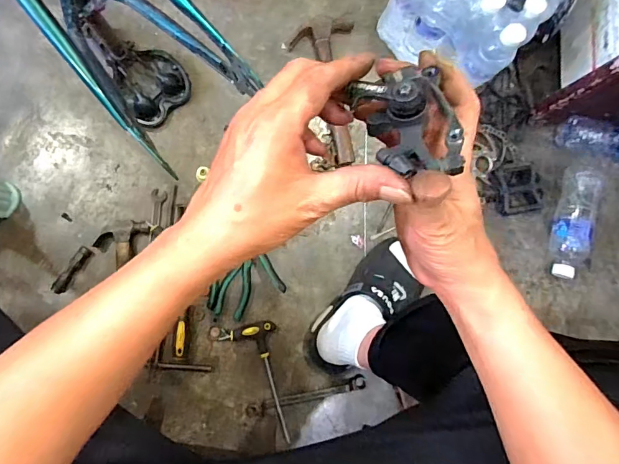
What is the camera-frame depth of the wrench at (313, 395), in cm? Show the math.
Edge pixels: (246, 413), (365, 379)
True size across the line of sight ≈ 21.5 cm
Size in the image = √((365 - 246)² + (413 - 379)²) = 124 px
Focal length ≈ 420 px
Depth = focal length · true size / size in the image = 420 · 21.5 / 124 = 72.8 cm
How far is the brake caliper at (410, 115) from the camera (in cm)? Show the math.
Edge pixels: (342, 102), (449, 103)
True size across the line of sight ≈ 6.8 cm
Size in the image = √((449 - 342)² + (103 - 102)²) = 107 px
Depth = focal length · true size / size in the image = 420 · 6.8 / 107 = 26.7 cm
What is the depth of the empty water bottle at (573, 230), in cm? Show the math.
Edge pixels: (584, 169), (563, 279)
True size across the line of sight ≈ 21.2 cm
Size in the image = √((584 - 563)² + (279 - 169)²) = 112 px
Depth = focal length · true size / size in the image = 420 · 21.2 / 112 = 79.5 cm
